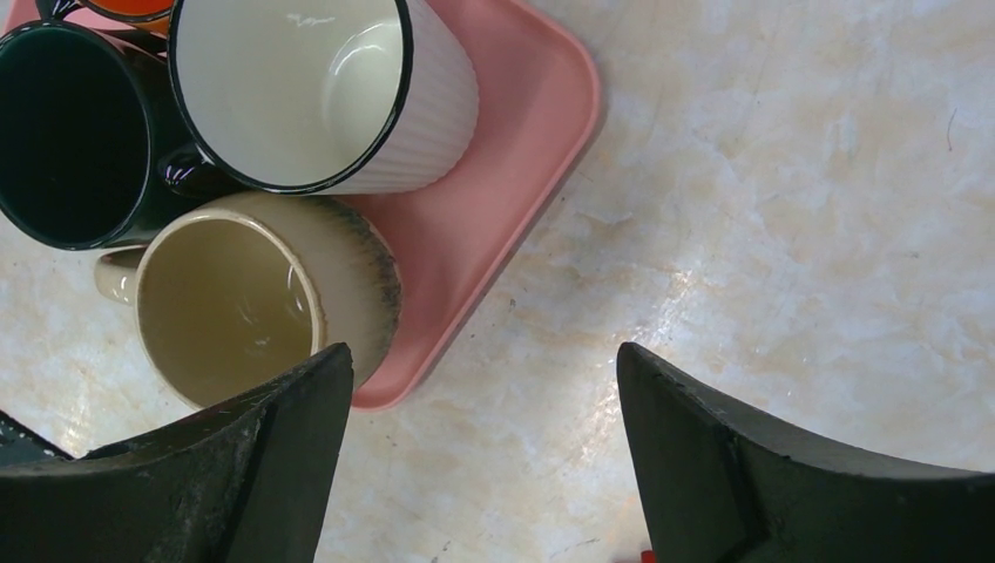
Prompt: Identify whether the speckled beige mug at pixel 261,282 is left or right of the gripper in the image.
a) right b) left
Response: b

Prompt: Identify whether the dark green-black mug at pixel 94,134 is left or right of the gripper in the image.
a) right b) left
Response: b

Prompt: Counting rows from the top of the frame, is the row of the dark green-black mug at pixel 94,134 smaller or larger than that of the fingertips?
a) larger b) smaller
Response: b

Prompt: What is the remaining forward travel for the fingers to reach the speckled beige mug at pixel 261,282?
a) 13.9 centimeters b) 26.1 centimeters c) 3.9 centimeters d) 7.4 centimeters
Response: d

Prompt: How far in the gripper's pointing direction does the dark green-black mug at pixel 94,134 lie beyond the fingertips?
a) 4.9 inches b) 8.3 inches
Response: a

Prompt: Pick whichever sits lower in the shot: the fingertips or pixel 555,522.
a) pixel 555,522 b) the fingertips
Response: a

